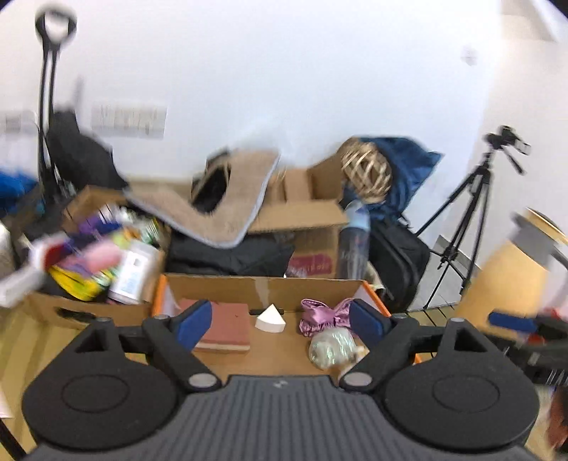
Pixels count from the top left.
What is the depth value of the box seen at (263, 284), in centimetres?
38.7cm
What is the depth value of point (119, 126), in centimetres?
66.0cm
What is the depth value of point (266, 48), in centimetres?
65.5cm
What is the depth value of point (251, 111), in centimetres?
75.2cm
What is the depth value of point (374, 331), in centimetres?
10.6cm
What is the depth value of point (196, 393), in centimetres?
5.3cm
